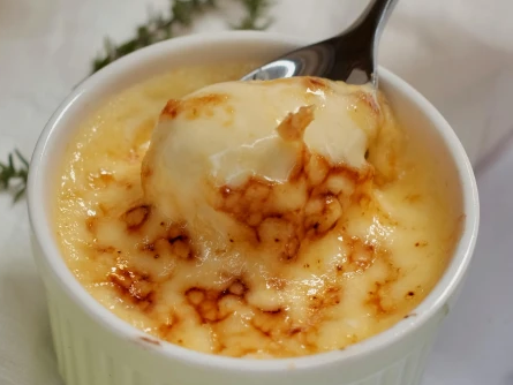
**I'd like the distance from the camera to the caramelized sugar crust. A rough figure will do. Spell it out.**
Thirty-four centimetres.

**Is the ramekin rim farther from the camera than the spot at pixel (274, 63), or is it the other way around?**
The spot at pixel (274, 63).

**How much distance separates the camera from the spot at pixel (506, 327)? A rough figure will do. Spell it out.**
Thirty-eight centimetres.

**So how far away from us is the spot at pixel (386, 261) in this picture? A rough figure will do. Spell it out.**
Thirty-four centimetres.

